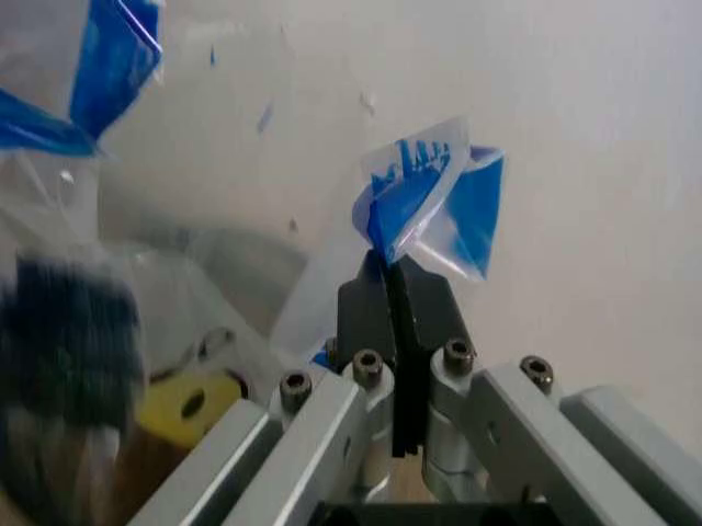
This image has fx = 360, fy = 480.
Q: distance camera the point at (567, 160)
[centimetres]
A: I'd say 40.1 cm.
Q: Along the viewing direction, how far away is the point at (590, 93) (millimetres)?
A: About 372 mm from the camera.
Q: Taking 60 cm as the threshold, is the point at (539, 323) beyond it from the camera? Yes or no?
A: No.
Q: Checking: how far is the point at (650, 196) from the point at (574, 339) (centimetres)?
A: Around 15.5 cm, point to point.
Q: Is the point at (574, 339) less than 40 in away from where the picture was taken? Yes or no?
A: Yes.
